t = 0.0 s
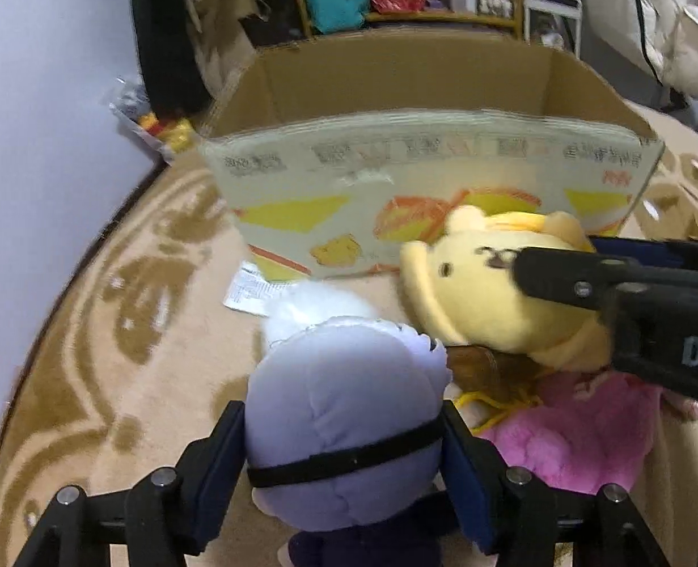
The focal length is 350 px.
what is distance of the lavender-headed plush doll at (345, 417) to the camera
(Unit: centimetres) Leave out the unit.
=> 8.5
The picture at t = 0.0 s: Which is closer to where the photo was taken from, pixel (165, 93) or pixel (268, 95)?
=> pixel (268, 95)
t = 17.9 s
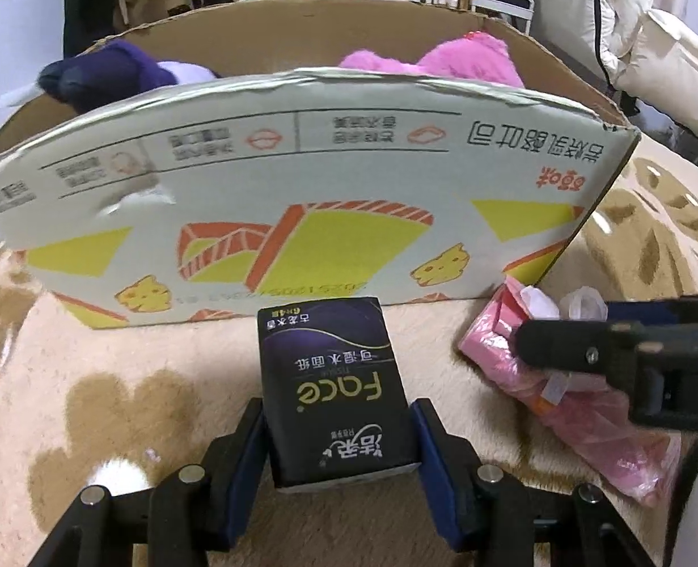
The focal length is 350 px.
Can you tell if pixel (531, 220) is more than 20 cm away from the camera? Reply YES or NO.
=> NO
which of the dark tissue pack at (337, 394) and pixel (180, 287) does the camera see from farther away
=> pixel (180, 287)
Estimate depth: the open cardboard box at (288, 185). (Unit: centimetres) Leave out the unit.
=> 9.8
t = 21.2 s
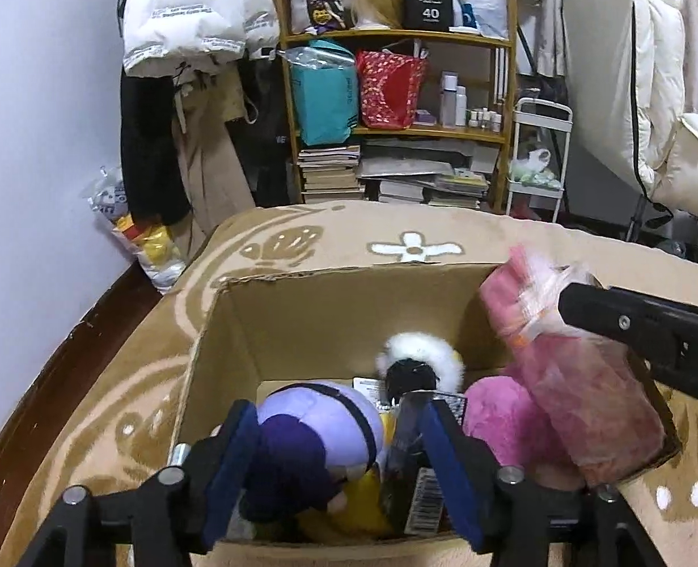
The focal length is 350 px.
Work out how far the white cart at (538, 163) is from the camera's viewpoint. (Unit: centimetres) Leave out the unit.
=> 98.8
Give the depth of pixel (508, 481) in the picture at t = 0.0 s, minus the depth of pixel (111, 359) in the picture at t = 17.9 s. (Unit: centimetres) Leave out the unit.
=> -7.2
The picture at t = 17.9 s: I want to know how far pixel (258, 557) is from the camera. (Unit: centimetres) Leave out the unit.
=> 9.4
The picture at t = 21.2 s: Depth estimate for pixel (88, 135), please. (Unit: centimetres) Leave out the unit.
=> 80.8
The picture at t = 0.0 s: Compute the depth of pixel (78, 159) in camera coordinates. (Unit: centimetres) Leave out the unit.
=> 79.7
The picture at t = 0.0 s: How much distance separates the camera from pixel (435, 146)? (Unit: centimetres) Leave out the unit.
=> 14.2
